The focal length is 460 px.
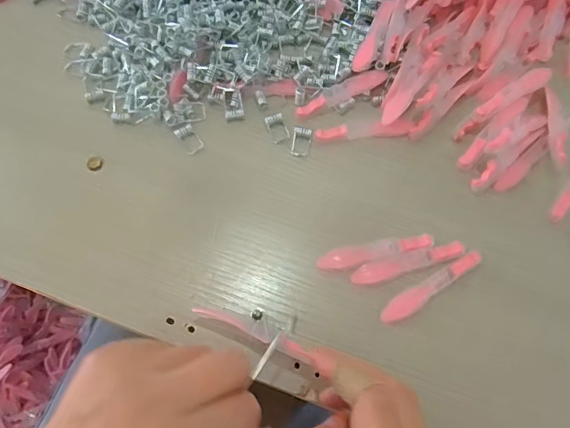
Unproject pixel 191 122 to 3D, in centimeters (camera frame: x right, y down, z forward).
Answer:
(-7.0, -6.8, 34.3)

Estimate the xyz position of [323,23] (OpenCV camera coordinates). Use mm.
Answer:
(33, -160, 385)

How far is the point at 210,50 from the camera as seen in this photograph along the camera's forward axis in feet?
1.19

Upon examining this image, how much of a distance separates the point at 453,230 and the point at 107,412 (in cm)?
25.9

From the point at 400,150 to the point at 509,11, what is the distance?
6.10 inches

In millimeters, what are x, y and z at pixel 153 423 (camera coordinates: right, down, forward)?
(-55, 87, 190)

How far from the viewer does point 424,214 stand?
348mm

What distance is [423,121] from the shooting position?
349 mm

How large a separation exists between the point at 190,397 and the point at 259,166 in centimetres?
20.2

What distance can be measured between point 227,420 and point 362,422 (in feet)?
0.20

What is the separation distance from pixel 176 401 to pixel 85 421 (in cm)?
4.6

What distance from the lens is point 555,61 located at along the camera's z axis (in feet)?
1.27

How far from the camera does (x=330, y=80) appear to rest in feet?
1.17

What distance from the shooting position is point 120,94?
0.34 metres

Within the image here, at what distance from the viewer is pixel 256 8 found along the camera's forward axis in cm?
38.4

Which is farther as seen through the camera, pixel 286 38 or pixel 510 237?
pixel 286 38

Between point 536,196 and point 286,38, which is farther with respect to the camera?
point 286,38

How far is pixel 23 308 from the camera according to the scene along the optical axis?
0.72 meters

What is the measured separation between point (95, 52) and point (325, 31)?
0.19m

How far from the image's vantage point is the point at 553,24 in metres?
0.38
